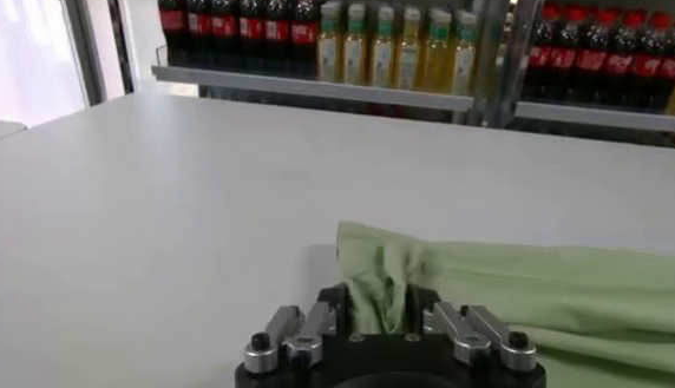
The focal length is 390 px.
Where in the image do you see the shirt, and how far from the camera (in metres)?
(541, 302), 0.243 metres

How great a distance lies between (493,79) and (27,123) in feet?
7.705

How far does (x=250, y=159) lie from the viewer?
409 millimetres

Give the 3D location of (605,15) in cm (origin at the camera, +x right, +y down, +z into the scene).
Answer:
(68.4, -45.3, 96.9)

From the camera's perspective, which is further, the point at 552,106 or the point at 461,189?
the point at 552,106

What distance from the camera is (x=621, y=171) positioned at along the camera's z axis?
0.450 metres

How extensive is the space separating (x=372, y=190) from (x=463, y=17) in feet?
2.743

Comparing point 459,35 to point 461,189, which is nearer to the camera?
point 461,189

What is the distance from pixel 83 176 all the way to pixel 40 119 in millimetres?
2244

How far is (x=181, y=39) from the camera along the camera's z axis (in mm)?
1096

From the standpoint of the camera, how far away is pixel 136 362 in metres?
0.192

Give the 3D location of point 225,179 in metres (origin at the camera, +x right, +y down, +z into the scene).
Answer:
(-0.103, -0.013, 0.367)

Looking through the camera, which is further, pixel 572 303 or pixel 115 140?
pixel 115 140

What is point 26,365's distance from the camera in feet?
0.616

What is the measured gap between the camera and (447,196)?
14.50 inches

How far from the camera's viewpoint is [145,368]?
0.190 m

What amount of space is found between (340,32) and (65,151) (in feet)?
2.662

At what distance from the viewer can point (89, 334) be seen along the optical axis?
0.674ft
